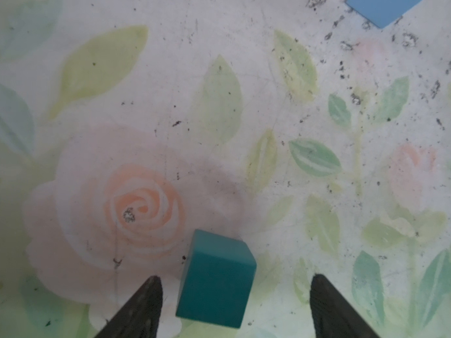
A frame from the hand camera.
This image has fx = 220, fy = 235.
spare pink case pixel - not in this picture
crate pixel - not found
